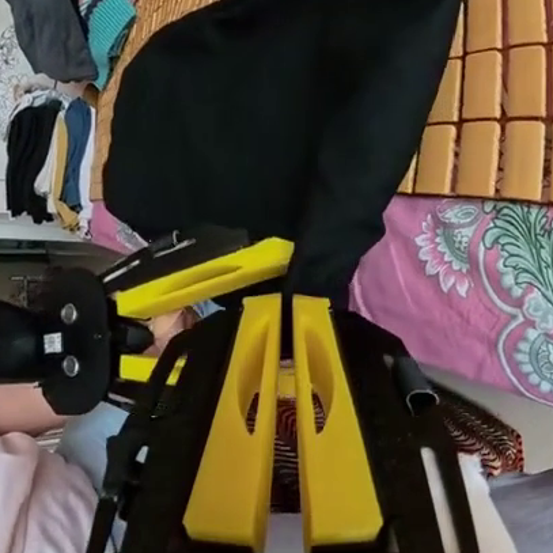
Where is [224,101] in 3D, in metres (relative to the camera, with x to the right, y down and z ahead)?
(-0.051, -0.171, 0.349)

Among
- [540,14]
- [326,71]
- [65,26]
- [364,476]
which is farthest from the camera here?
[65,26]

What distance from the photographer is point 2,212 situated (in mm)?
1162

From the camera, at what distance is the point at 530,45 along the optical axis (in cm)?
15.8

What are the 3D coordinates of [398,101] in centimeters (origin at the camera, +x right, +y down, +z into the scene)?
(6.6, -9.6, 19.0)

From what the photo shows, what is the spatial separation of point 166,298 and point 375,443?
0.393ft

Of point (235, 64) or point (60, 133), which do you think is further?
point (60, 133)

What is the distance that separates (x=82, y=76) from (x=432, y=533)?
3.810 feet

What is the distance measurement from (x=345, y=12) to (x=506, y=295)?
0.218 metres

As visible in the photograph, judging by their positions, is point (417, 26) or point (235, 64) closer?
point (417, 26)

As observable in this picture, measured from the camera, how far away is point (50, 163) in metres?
0.945

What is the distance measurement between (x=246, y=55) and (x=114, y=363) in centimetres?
29.7

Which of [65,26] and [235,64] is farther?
[65,26]

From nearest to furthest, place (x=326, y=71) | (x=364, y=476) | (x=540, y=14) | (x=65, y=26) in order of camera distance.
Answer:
1. (x=364, y=476)
2. (x=540, y=14)
3. (x=326, y=71)
4. (x=65, y=26)

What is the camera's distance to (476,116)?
0.620 ft

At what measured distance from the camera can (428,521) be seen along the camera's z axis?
0.054m

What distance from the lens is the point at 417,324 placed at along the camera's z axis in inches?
9.35

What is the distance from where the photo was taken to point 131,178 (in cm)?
49.8

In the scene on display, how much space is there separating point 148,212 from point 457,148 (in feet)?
1.220

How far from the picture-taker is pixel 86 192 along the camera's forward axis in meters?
0.977

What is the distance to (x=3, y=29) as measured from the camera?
3.263 feet

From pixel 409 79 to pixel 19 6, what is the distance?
1.032 metres

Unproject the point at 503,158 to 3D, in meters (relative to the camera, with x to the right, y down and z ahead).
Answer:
(0.122, -0.065, 0.179)
